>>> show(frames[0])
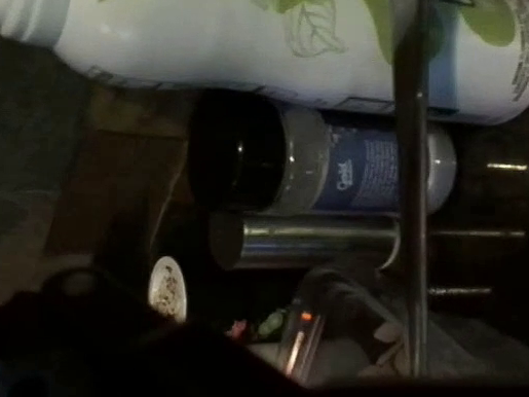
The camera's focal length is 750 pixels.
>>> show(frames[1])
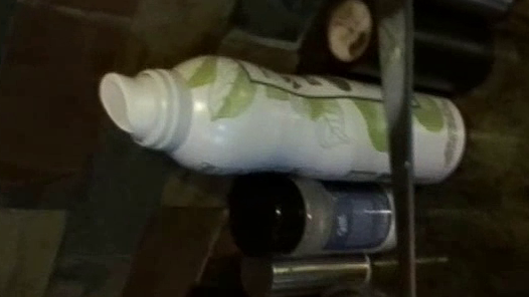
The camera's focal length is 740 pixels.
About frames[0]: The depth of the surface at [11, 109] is 26 cm.
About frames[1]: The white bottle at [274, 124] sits 33 cm from the camera.
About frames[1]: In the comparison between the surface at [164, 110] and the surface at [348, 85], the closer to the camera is the surface at [164, 110].
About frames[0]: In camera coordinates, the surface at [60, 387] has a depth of 12 cm.
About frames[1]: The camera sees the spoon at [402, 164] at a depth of 34 cm.
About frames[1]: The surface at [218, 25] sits 35 cm from the camera.
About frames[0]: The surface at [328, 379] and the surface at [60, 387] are 23 cm apart.
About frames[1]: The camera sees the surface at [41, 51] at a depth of 31 cm.
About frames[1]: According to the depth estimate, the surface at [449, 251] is 42 cm from the camera.
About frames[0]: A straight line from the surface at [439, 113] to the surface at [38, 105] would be 15 cm long.
